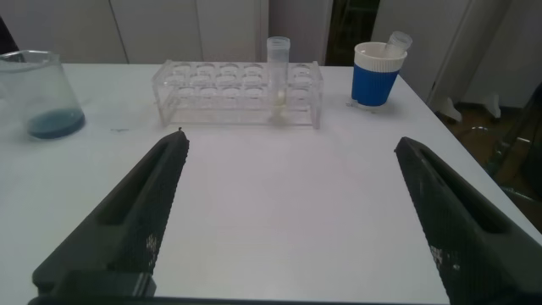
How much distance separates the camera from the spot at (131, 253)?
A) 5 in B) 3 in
B
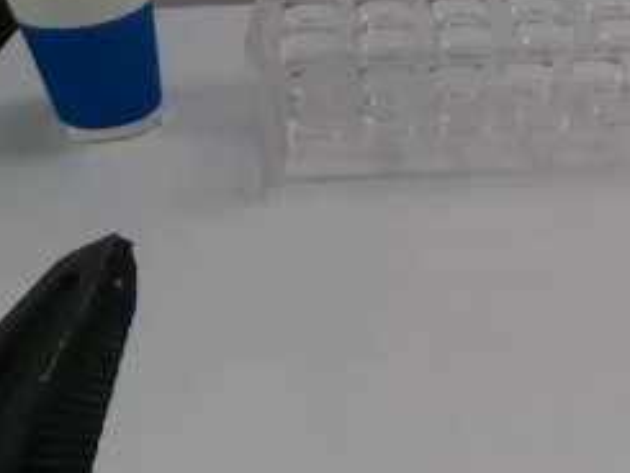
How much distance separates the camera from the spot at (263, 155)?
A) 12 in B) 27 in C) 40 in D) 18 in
D
